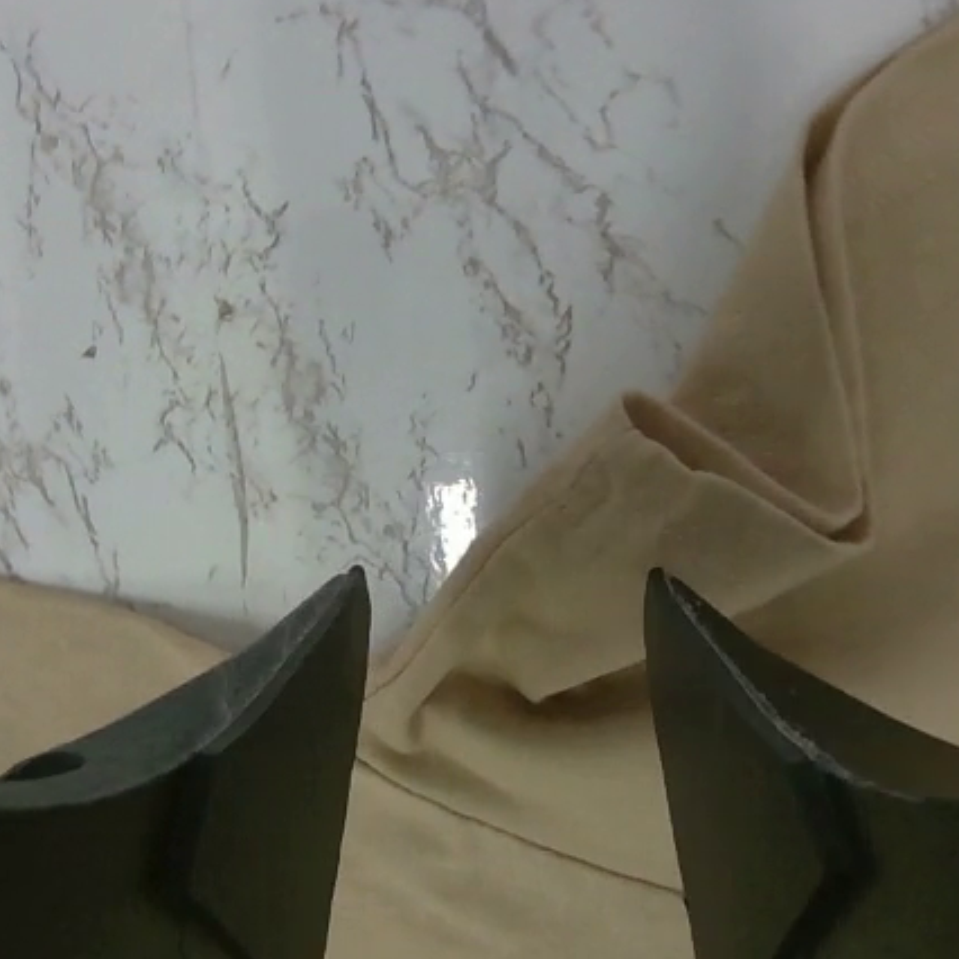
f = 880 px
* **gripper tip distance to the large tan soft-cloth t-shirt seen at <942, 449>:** 9 cm.
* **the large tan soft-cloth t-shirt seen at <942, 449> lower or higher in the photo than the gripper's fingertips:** Higher.
